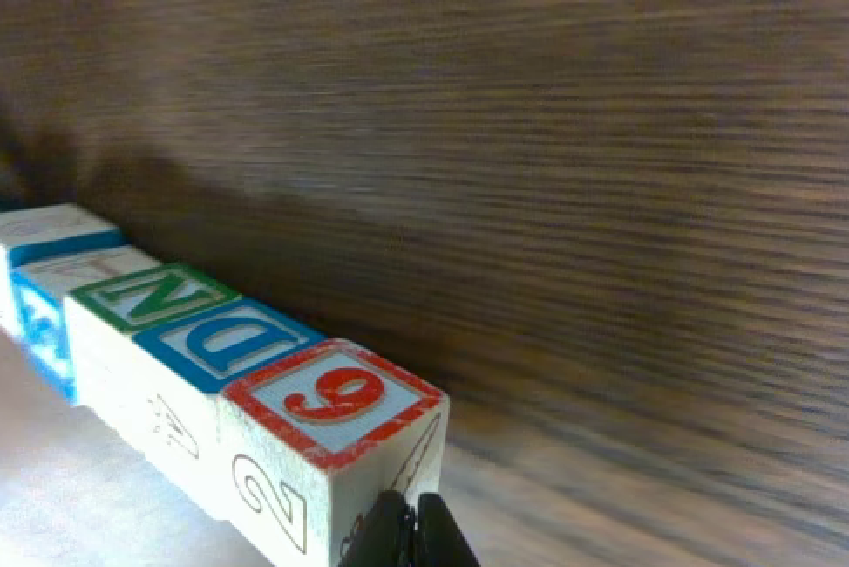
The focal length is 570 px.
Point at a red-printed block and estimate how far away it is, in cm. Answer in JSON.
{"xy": [332, 438], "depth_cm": 9.5}
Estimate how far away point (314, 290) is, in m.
0.134
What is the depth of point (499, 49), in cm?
9.7
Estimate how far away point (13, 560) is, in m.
0.312
